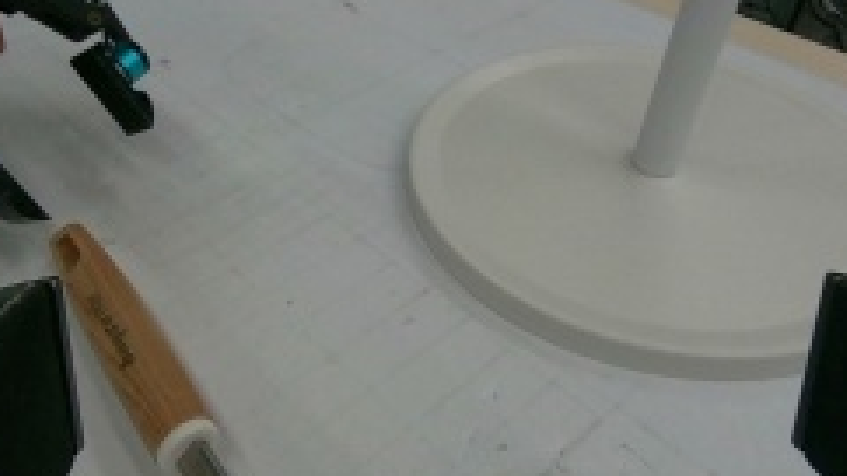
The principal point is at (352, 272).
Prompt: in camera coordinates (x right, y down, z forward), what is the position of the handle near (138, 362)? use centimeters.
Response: (-6.4, 2.7, 22.9)

